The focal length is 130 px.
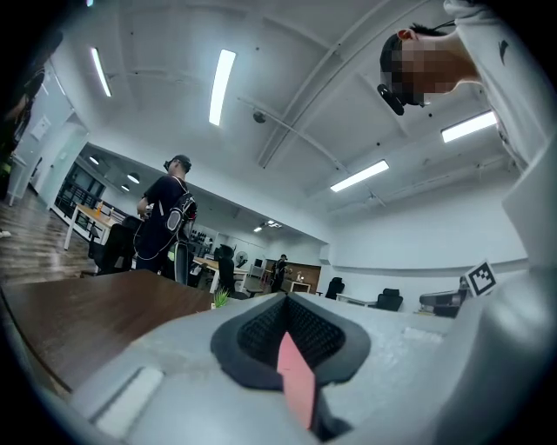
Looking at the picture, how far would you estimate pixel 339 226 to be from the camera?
12.594 feet

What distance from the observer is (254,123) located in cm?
219.4

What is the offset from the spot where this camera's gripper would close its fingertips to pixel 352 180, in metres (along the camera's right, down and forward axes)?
(1.277, -0.878, 2.003)

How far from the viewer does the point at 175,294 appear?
0.490 meters

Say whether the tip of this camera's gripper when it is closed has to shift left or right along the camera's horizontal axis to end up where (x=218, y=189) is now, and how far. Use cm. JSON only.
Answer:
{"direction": "left", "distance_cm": 140.1}

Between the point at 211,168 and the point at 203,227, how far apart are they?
2474mm

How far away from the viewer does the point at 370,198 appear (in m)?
2.473

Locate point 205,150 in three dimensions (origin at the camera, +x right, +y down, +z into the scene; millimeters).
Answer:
(-1813, -1807, 2619)

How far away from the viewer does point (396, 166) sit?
1880 millimetres

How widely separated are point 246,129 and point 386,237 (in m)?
3.884

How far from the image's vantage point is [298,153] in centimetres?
265.1

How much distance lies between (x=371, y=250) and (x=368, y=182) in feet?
5.247

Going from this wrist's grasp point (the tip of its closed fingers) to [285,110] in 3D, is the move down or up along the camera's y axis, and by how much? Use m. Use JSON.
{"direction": "up", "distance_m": 1.974}

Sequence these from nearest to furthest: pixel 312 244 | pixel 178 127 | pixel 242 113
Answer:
pixel 242 113 → pixel 178 127 → pixel 312 244

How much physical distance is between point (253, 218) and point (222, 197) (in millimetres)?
2203

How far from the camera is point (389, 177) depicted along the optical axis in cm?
217.6

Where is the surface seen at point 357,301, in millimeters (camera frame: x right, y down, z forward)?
(1466, 1463, 2120)

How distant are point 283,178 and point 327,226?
1.956 metres

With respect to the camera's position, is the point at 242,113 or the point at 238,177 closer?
the point at 242,113

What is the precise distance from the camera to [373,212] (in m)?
2.946

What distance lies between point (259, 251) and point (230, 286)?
11.309 ft

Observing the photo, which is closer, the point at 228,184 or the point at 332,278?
the point at 228,184

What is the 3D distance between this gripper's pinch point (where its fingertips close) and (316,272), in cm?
459.2

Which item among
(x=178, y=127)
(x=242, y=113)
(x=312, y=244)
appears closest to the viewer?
(x=242, y=113)

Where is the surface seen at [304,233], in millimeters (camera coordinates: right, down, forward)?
(620, 205, 3534)

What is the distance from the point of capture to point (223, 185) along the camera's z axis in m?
2.733

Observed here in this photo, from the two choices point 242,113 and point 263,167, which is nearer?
point 242,113
